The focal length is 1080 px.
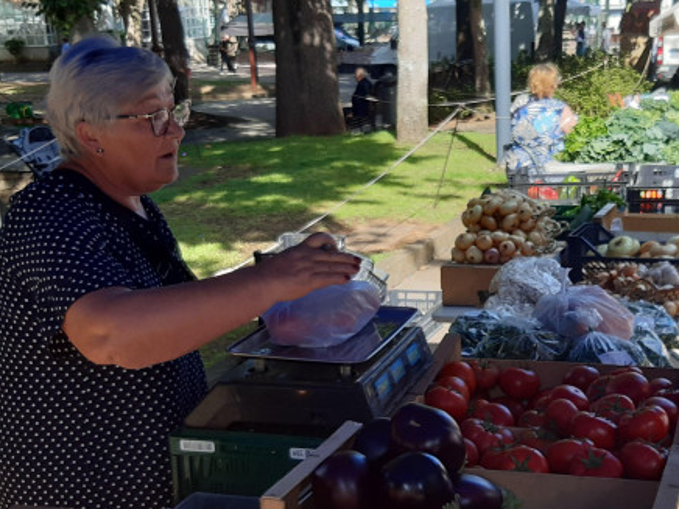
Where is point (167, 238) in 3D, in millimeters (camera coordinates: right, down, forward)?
(-434, -38, 2814)

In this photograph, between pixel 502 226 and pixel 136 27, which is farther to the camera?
pixel 136 27

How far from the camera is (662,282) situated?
4.78 metres

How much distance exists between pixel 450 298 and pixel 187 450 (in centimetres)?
289

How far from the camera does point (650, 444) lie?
2.44 meters

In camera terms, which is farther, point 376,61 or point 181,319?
point 376,61

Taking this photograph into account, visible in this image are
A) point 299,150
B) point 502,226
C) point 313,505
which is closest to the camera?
point 313,505

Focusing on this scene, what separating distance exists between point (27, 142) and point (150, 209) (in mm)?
12863

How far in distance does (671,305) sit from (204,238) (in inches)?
259

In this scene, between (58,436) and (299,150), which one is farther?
(299,150)

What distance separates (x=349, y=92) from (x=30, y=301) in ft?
85.9

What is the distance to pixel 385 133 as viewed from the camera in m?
19.1

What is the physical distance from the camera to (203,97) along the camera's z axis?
104 ft

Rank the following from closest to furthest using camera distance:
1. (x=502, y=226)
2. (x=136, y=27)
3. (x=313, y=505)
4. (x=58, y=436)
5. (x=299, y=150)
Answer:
(x=313, y=505)
(x=58, y=436)
(x=502, y=226)
(x=299, y=150)
(x=136, y=27)

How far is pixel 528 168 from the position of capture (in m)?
8.07

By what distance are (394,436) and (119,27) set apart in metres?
32.7

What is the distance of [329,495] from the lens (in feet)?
6.78

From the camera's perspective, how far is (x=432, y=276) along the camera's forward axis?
27.5 ft

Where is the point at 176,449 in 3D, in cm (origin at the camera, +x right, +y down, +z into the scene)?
(-40, 48, 271)

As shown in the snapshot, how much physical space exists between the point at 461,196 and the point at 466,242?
742 cm

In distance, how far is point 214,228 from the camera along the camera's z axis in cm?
1124

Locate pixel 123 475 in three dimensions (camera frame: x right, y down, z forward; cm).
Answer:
(-53, 55, 269)

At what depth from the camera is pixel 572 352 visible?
373 cm
